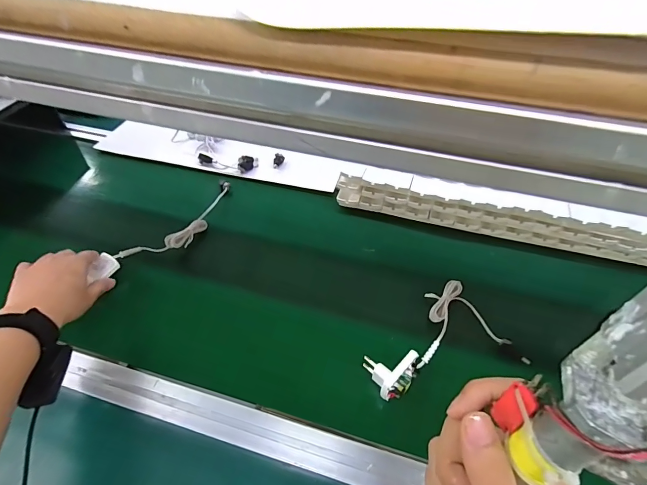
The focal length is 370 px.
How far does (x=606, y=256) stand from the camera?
0.581 metres

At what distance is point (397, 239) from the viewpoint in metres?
0.697

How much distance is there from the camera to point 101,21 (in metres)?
0.128

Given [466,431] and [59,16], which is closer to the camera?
[59,16]

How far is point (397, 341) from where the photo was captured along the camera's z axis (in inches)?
19.65

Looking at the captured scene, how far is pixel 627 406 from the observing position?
0.145 m

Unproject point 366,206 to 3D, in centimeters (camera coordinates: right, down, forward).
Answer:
(7.5, -6.3, 64.0)

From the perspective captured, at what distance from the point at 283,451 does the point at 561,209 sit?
1.687 ft

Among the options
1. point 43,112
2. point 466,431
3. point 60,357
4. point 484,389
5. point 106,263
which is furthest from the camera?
point 43,112

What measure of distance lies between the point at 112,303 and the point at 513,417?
1.689ft

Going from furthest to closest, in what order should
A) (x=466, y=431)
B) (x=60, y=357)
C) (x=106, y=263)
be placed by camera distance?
(x=106, y=263) → (x=60, y=357) → (x=466, y=431)

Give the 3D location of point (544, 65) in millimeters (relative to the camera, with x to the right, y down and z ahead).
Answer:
(61, -49, 102)

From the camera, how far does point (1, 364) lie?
1.082ft

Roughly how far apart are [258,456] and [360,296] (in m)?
0.240

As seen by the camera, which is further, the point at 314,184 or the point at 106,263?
the point at 314,184

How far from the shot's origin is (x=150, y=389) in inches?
17.24

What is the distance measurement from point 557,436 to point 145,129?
85.5 centimetres

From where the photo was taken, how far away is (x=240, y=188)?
2.323 feet

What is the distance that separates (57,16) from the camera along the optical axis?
0.132 meters

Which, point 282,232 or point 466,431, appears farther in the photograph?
point 282,232

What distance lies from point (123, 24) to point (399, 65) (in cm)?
9.6

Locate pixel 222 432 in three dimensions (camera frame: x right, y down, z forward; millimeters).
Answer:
(-115, 215, 419)

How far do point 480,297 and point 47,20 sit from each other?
0.650 meters
